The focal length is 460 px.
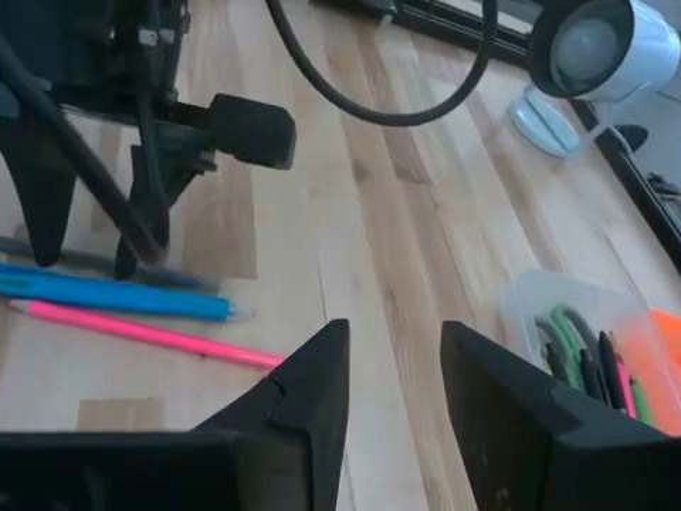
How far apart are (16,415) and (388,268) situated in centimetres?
23.4

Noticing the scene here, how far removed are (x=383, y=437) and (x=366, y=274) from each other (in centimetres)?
11.4

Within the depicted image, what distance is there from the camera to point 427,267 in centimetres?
36.1

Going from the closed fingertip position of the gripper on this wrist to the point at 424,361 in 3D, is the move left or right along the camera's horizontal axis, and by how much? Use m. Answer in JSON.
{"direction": "right", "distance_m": 0.043}

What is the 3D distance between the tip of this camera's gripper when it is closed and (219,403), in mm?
165

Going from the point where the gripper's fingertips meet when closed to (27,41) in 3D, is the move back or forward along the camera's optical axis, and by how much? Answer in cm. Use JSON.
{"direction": "forward", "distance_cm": 6.1}

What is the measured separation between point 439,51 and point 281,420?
0.625 meters

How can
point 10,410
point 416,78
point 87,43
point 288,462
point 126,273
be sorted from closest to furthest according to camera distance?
point 288,462, point 87,43, point 10,410, point 126,273, point 416,78

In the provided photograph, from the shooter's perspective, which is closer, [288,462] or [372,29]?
[288,462]

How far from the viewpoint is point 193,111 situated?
0.752ft

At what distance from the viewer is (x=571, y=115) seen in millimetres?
647

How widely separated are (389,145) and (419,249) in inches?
4.74

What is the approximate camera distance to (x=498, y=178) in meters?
0.480

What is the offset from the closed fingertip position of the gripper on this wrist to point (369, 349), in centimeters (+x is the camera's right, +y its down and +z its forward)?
(0.5, 4.2, 18.9)

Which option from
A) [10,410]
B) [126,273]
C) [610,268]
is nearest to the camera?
[10,410]

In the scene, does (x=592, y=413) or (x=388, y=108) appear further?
(x=388, y=108)

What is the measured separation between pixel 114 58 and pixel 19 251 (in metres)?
0.128

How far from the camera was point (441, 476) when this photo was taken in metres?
0.266

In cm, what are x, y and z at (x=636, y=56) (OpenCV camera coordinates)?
(28.4, -19.1, 43.2)

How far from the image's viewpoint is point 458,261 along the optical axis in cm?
38.0

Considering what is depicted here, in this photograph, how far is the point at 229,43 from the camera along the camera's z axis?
0.432 m

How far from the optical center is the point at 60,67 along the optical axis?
0.578 feet

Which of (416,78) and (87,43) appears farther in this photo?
(416,78)

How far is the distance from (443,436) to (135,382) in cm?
18.0

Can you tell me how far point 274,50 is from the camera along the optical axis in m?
0.454

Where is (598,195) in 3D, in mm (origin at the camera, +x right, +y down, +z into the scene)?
(312, -73, 548)

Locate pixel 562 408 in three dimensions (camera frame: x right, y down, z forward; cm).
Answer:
(3.1, 2.2, 6.4)
